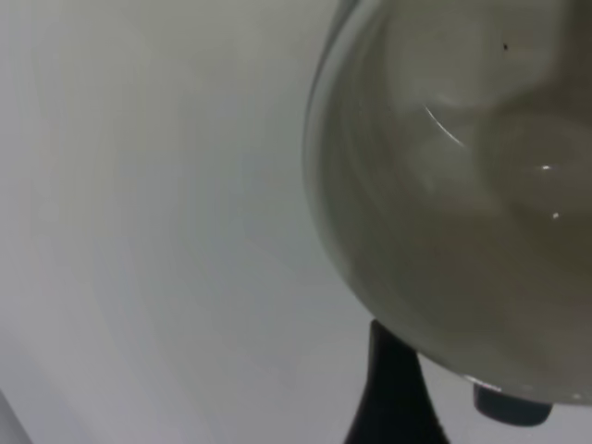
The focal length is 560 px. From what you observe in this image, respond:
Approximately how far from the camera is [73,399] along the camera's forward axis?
33.9 centimetres

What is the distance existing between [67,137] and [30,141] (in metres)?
0.02

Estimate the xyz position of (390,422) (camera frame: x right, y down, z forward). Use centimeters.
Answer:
(1.3, 2.9, 8.5)

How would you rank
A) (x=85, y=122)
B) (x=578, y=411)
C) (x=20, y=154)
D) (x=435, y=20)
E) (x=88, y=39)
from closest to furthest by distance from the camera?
(x=578, y=411), (x=435, y=20), (x=88, y=39), (x=85, y=122), (x=20, y=154)

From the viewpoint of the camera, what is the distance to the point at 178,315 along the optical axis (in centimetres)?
27.1

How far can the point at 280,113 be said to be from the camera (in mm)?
198

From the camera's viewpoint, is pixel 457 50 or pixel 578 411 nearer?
pixel 578 411

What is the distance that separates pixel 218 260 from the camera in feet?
0.80

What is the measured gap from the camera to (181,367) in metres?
0.29

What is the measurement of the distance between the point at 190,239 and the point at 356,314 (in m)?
0.08

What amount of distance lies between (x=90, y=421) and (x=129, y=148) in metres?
0.20

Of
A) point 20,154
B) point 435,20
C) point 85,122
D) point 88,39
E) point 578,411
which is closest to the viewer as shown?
point 578,411

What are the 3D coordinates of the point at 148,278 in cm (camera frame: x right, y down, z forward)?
(-7.1, 2.3, 26.4)

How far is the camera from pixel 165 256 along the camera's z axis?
253mm

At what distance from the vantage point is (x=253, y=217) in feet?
0.74

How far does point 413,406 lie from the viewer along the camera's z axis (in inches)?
3.56

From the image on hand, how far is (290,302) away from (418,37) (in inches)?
4.86

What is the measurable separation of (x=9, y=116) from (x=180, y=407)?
0.17 meters

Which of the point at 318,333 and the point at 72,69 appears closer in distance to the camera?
the point at 72,69

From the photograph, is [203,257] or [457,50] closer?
[457,50]

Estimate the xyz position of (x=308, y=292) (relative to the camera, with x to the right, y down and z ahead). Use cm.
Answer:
(0.3, 2.7, 23.9)

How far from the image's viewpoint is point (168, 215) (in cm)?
23.9

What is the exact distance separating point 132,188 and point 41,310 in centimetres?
11.1
